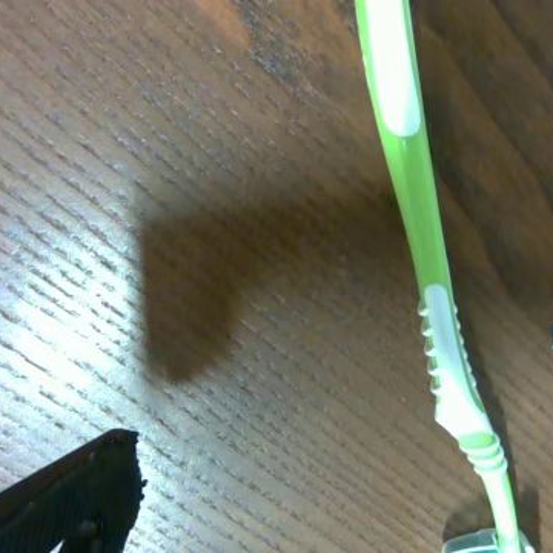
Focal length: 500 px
How far apart sideways are the gripper tips and the green toothbrush, and in what direction in centimeters? Roughly 2.6 cm right for the green toothbrush.
How far ahead of your fingertips is the green toothbrush, counting only the way the gripper faces in centimeters? Roughly 2.4 cm ahead of the tips.
